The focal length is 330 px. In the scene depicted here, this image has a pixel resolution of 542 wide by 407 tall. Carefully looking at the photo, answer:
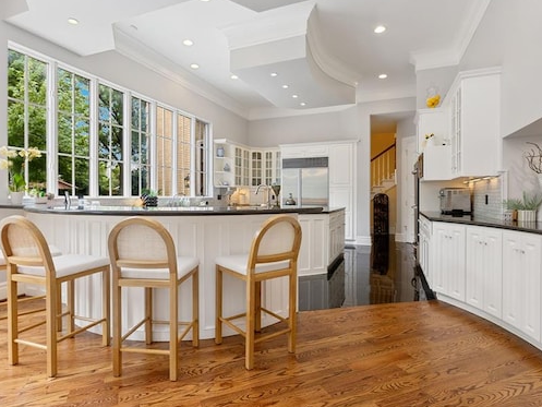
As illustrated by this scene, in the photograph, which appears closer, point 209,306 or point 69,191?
point 209,306

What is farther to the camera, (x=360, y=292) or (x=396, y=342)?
(x=360, y=292)

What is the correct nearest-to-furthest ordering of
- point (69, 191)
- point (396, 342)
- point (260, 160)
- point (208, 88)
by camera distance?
1. point (396, 342)
2. point (69, 191)
3. point (208, 88)
4. point (260, 160)

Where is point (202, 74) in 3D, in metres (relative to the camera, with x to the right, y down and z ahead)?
(-1.36, -2.53, 6.50)

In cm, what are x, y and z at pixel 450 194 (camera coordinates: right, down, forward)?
(246, -12, 469)

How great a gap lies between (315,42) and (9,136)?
411 cm

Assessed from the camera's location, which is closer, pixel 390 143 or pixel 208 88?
pixel 208 88

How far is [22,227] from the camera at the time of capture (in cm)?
203

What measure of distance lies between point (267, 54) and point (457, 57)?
3.00 m

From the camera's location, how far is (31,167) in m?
3.88

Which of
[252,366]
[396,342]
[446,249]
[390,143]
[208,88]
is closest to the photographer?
[252,366]

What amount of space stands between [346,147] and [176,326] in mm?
6496

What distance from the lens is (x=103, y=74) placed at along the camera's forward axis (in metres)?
4.73

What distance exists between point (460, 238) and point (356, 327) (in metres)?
1.37

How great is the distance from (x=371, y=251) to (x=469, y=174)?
3200 millimetres

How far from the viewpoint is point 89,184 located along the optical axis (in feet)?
15.0

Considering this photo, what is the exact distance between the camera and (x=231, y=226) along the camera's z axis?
8.52 ft

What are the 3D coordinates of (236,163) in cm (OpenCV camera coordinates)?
(-85, -98, 806)

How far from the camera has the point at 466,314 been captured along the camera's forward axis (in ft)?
10.4

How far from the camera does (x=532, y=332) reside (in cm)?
240

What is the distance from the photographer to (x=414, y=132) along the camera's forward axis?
7.89 m

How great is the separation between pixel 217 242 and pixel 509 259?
2257 millimetres

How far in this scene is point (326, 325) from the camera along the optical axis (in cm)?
287
